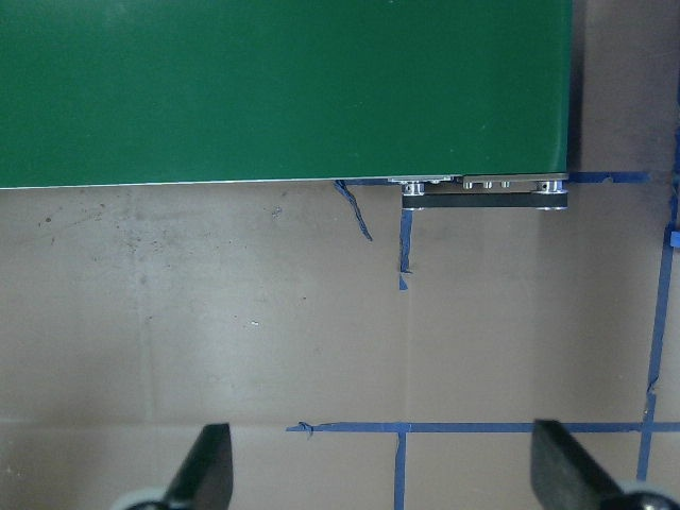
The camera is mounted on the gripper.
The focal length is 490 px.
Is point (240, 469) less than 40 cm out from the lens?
No

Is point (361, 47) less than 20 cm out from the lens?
No

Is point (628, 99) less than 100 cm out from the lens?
Yes

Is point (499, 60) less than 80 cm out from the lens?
Yes

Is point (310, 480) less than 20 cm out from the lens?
No

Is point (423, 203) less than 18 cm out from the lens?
No

